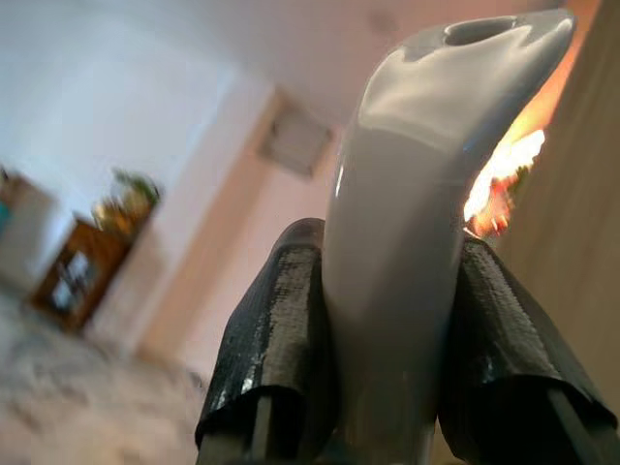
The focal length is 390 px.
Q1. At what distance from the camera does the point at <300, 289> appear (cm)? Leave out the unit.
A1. 6.1

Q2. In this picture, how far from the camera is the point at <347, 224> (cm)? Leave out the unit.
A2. 6.0

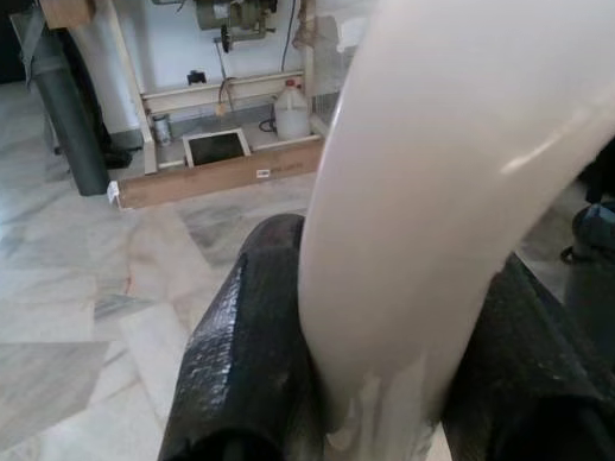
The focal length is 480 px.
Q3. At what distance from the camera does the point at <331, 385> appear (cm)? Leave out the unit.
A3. 6.3

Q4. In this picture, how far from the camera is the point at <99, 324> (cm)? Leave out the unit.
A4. 118.9

